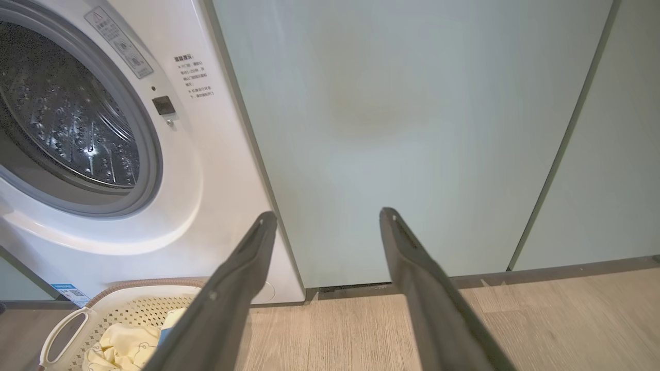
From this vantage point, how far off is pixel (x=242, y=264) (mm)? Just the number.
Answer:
85
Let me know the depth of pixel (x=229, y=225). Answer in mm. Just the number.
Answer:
427
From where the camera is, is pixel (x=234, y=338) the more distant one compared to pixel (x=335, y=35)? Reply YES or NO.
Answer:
NO.
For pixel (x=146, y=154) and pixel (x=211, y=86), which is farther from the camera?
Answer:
pixel (x=146, y=154)
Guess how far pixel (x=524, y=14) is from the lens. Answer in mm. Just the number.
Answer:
253
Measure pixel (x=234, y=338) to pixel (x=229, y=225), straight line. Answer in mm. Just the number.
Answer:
382
